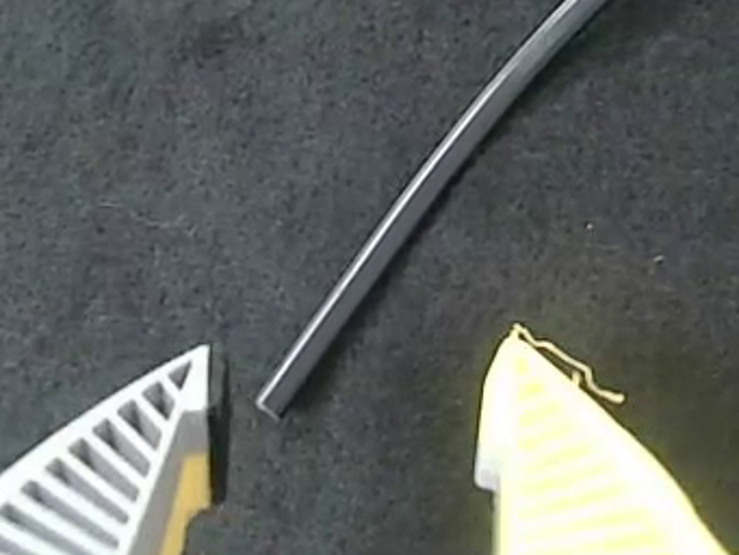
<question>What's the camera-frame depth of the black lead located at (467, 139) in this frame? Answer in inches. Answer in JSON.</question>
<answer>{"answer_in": 6.3}</answer>
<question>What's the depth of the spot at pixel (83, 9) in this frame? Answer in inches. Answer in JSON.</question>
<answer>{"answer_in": 7.2}</answer>
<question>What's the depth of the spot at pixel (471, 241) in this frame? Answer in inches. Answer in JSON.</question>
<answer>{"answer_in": 6.2}</answer>
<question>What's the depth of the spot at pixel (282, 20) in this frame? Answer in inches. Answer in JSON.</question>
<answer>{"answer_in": 6.8}</answer>
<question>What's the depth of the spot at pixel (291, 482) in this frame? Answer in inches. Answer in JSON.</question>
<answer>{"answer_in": 6.0}</answer>
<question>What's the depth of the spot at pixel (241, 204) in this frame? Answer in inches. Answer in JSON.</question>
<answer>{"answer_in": 6.6}</answer>
